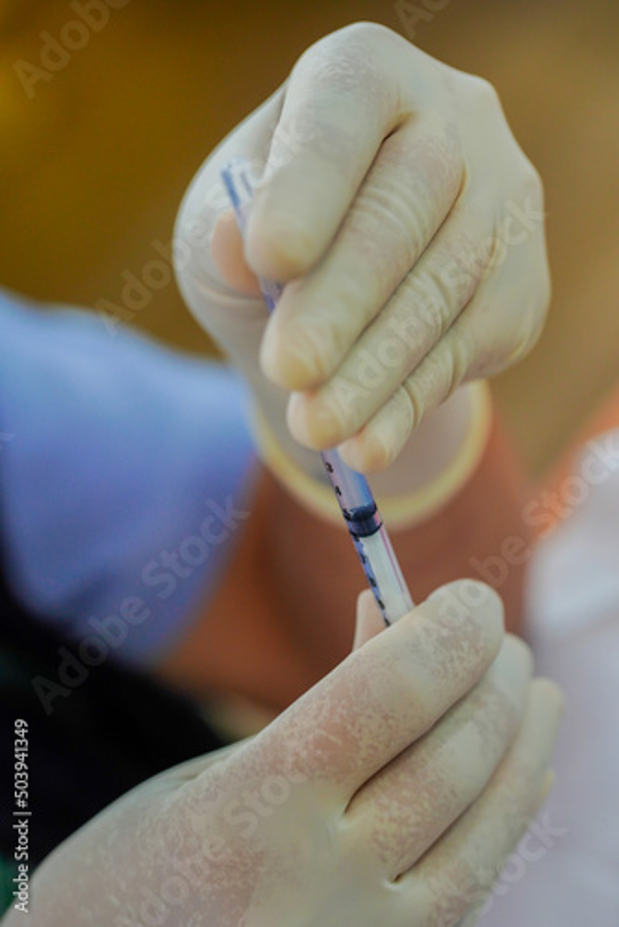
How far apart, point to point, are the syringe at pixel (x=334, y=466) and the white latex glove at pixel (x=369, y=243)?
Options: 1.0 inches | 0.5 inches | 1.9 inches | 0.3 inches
1.9 inches

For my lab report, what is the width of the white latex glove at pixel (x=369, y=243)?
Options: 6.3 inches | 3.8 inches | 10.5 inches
3.8 inches

